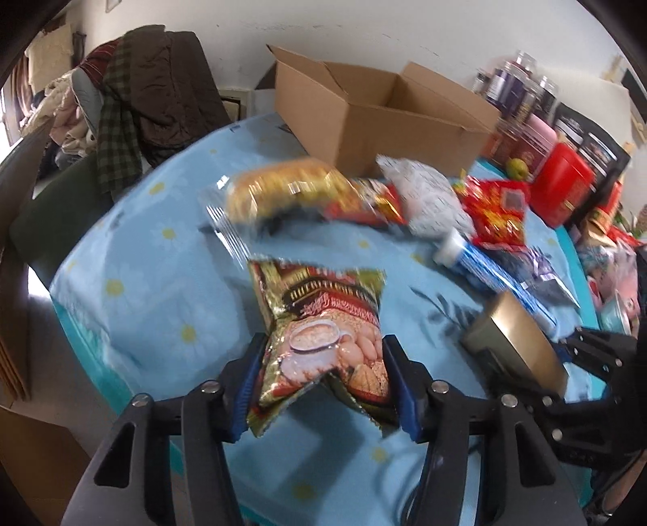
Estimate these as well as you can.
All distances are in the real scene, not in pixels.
how far apart point (485, 186) and point (507, 395)
A rough figure will do.
24 centimeters
how far apart point (195, 399) and point (475, 125)
A rough figure will do.
41 centimeters
how far apart point (284, 79) and point (191, 251)
A rough figure will do.
27 centimeters
When you look at this picture and think about how far things are from the camera, which would you say is nearer, point (284, 79) or point (191, 251)?
Point (191, 251)
the depth at point (485, 186)? A rough figure will do.
22 centimeters
camera distance: point (195, 399) less than point (513, 264)?
Yes
depth from camera for point (507, 395)
A rough figure will do.
6 centimeters
